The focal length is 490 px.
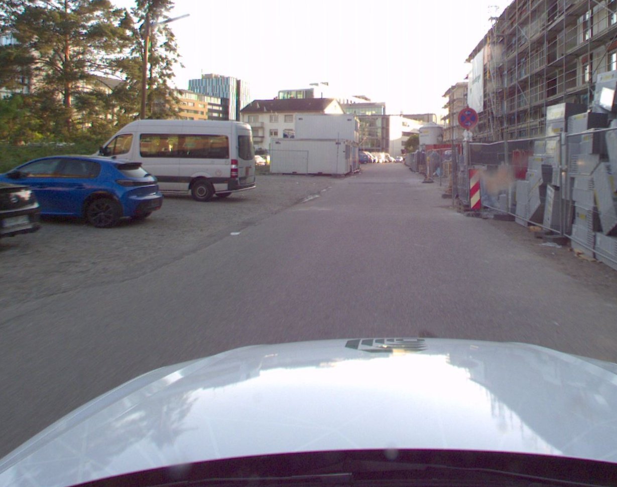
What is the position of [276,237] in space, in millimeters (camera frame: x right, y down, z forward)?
(-572, -150, 9844)

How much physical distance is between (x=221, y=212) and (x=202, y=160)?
9.59 ft

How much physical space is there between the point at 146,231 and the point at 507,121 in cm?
3493

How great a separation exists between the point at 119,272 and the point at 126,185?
3864 mm

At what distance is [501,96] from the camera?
38.4 m

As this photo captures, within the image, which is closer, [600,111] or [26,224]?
[26,224]

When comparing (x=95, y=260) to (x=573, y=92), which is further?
(x=573, y=92)

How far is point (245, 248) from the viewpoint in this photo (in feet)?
28.9

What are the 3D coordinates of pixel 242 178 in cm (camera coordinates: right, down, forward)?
(-207, -216, 1632)

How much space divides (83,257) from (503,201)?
9936mm

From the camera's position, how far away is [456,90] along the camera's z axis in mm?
67728

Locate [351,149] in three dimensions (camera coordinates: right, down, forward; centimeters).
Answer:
(400, -854, 4390)

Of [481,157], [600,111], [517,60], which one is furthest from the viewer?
[517,60]

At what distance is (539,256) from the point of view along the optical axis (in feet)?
23.9

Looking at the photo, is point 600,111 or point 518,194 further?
point 518,194

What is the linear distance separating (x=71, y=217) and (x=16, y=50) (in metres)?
36.5

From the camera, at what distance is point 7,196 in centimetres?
793

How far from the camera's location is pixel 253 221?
12478mm

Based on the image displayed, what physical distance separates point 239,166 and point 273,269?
31.2ft

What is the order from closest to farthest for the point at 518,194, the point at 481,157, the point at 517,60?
the point at 518,194 → the point at 481,157 → the point at 517,60

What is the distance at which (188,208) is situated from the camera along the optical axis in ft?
48.4

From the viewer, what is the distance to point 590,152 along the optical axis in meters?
7.01

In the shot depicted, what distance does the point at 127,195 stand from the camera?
10.8 meters
